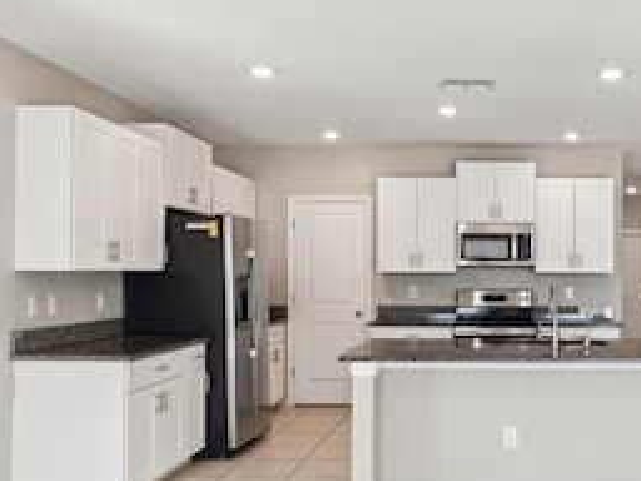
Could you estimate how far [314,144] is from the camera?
7664 mm

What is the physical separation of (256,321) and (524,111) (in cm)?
255

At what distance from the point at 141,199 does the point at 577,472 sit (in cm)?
319

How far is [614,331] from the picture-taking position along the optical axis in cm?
677

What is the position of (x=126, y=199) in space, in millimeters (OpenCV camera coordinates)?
(-1128, -246, 5262)

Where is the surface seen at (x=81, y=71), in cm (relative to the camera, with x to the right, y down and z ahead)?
(-137, -101, 525)

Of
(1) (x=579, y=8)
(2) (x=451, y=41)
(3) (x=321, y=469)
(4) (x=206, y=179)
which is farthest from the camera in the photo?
(4) (x=206, y=179)

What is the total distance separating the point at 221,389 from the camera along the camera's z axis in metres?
5.86

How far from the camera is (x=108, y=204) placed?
504cm

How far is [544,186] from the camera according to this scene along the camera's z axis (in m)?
7.12

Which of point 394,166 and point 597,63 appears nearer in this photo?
point 597,63

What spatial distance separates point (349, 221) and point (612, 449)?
3.87 metres

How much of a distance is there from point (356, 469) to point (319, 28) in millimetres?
2303

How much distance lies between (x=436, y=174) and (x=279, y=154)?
1523 millimetres

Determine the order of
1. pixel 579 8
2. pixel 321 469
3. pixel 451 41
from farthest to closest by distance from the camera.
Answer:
pixel 321 469, pixel 451 41, pixel 579 8

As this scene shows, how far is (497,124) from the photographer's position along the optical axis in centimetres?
634

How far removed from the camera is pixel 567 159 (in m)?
7.32

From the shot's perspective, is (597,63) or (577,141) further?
(577,141)

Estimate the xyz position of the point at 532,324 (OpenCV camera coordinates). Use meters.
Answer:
(1.95, 0.77, 7.19)

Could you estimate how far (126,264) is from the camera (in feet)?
17.3

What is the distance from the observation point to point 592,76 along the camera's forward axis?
4.69 meters

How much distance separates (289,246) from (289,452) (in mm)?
2391

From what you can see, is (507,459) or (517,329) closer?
(507,459)
